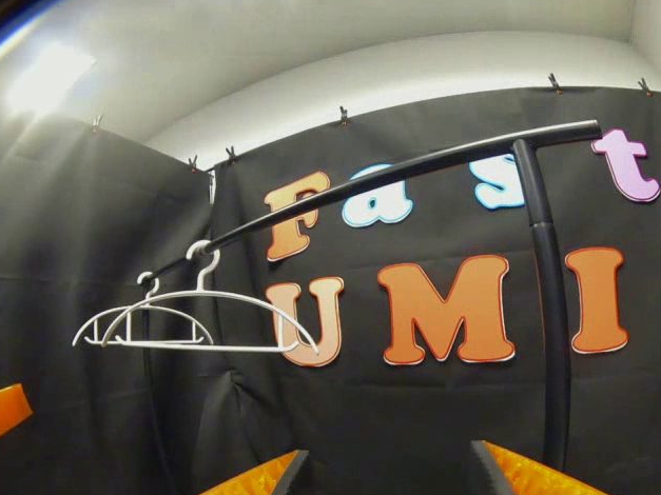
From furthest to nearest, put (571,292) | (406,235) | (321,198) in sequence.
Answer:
(406,235) > (571,292) > (321,198)

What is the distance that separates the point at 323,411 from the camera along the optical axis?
1.02 meters

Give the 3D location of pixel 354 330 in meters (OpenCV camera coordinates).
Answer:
(0.072, 0.286, 1.008)

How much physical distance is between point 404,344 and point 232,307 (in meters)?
0.70

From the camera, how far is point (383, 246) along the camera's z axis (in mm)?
1034

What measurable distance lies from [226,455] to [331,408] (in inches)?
20.40

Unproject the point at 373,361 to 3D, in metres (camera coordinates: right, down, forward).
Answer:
(0.125, 0.386, 0.955)

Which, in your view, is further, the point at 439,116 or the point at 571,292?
the point at 439,116

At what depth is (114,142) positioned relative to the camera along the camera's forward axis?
43.85 inches

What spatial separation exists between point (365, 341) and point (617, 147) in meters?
1.09

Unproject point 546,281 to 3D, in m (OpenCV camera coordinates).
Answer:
(0.157, 0.023, 0.212)

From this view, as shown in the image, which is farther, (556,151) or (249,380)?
(249,380)

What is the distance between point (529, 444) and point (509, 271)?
56.1cm

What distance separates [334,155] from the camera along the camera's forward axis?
1.27m

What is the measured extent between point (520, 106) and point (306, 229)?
35.74 inches

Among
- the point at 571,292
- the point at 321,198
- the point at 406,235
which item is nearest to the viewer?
the point at 321,198

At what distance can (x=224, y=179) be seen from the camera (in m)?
1.54

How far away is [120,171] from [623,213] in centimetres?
171.3

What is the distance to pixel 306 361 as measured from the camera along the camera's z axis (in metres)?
1.09

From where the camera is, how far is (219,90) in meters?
2.20

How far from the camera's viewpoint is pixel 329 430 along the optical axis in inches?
39.20

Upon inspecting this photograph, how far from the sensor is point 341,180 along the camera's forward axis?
3.971ft

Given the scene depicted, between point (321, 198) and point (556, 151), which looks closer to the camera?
point (321, 198)
